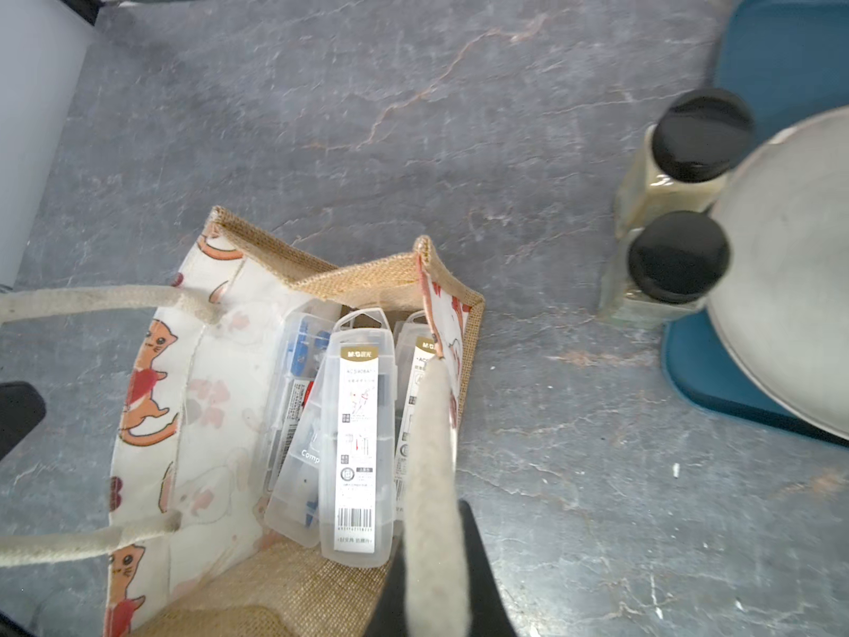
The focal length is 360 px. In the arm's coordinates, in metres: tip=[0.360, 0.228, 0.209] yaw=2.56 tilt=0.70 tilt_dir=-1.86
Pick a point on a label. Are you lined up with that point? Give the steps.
Label: pixel (358, 356)
Spot straight below the gripper: (501, 439)
Error right in the image: about -0.076 m
Error up in the image: about 0.052 m
Image right, in the arm's axes = (cos(yaw), sin(yaw)) = (cos(2.56), sin(2.56)) = (-0.836, 0.549)
Image up, in the arm's axes = (-sin(yaw), cos(yaw)) = (-0.549, -0.836)
Move = error right * image right + error up * image up = -0.076 * (-0.836, 0.549) + 0.052 * (-0.549, -0.836) = (0.035, -0.085) m
New position = tip + move = (0.360, 0.228) + (0.035, -0.085) = (0.395, 0.143) m
Distance to move = sqrt(0.035^2 + (-0.085)^2) = 0.092 m
Lined up (within 0.02 m)? 0.092 >= 0.02, so no
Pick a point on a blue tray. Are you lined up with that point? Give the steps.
Blue tray: pixel (815, 56)
Spot straight below the gripper: (501, 439)
Error right in the image: about 0.236 m
Error up in the image: about 0.259 m
Image right, in the arm's axes = (cos(yaw), sin(yaw)) = (cos(2.56), sin(2.56)) = (-0.836, 0.549)
Image up, in the arm's axes = (-sin(yaw), cos(yaw)) = (-0.549, -0.836)
Move = error right * image right + error up * image up = 0.236 * (-0.836, 0.549) + 0.259 * (-0.549, -0.836) = (-0.339, -0.087) m
New position = tip + move = (0.360, 0.228) + (-0.339, -0.087) = (0.021, 0.141) m
Distance to move = sqrt((-0.339)^2 + (-0.087)^2) = 0.350 m
Lined up (within 0.02 m)? 0.350 >= 0.02, so no
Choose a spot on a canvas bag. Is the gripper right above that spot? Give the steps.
Canvas bag: pixel (185, 529)
Spot straight below the gripper: (501, 439)
Error right in the image: about -0.160 m
Error up in the image: about -0.037 m
Image right, in the arm's axes = (cos(yaw), sin(yaw)) = (cos(2.56), sin(2.56)) = (-0.836, 0.549)
Image up, in the arm's axes = (-sin(yaw), cos(yaw)) = (-0.549, -0.836)
Move = error right * image right + error up * image up = -0.160 * (-0.836, 0.549) + (-0.037) * (-0.549, -0.836) = (0.154, -0.057) m
New position = tip + move = (0.360, 0.228) + (0.154, -0.057) = (0.514, 0.171) m
Distance to move = sqrt(0.154^2 + (-0.057)^2) = 0.164 m
Lined up (within 0.02 m)? 0.164 >= 0.02, so no
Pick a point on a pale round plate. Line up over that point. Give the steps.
Pale round plate: pixel (832, 303)
Spot straight below the gripper: (501, 439)
Error right in the image: about 0.219 m
Error up in the image: about 0.088 m
Image right, in the arm's axes = (cos(yaw), sin(yaw)) = (cos(2.56), sin(2.56)) = (-0.836, 0.549)
Image up, in the arm's axes = (-sin(yaw), cos(yaw)) = (-0.549, -0.836)
Move = error right * image right + error up * image up = 0.219 * (-0.836, 0.549) + 0.088 * (-0.549, -0.836) = (-0.231, 0.047) m
New position = tip + move = (0.360, 0.228) + (-0.231, 0.047) = (0.129, 0.275) m
Distance to move = sqrt((-0.231)^2 + 0.047^2) = 0.236 m
Lined up to begin with (within 0.02 m)? 0.236 >= 0.02, so no
